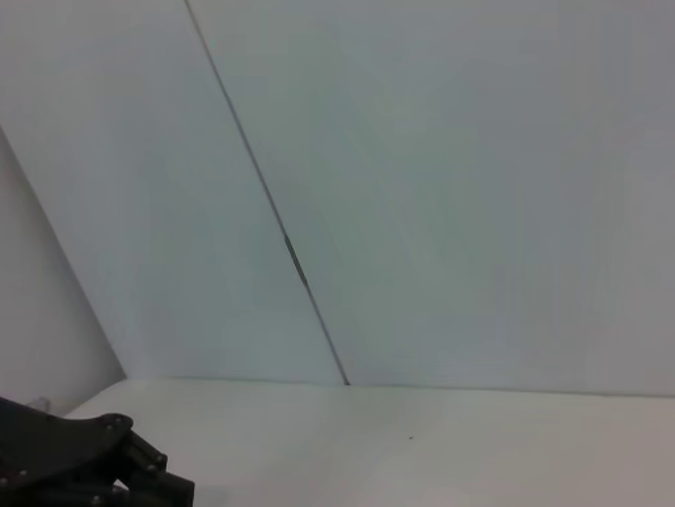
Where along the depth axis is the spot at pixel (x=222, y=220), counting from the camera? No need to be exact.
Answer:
74 centimeters
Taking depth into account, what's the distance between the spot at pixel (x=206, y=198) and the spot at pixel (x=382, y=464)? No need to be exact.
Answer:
30 centimeters
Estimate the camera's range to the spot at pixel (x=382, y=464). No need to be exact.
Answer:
58 centimeters
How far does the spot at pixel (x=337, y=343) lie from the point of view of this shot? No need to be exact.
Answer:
72 centimeters
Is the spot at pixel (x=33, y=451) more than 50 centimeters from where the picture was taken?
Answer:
no
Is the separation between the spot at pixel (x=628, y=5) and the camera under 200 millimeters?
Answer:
no
